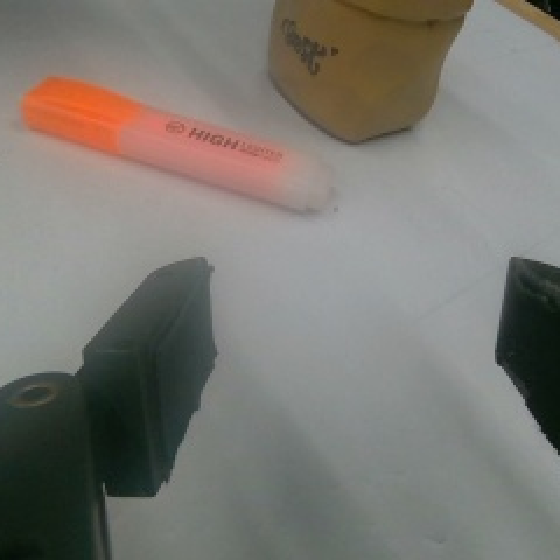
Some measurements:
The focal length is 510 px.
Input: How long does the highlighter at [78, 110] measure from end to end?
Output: 120 millimetres end to end.
